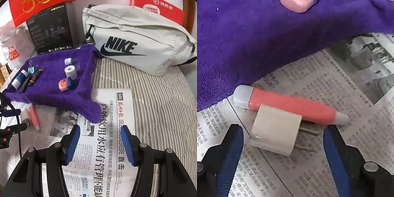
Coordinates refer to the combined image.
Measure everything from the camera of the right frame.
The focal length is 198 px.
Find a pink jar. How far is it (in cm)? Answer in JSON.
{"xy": [299, 0], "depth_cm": 18.0}
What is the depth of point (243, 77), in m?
0.15
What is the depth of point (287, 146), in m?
0.12
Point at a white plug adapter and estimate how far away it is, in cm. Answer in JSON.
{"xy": [276, 130], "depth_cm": 11.9}
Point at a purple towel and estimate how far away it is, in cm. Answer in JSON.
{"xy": [222, 22], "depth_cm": 18.4}
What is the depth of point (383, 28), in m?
0.19
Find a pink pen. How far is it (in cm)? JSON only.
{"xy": [289, 104], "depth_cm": 14.0}
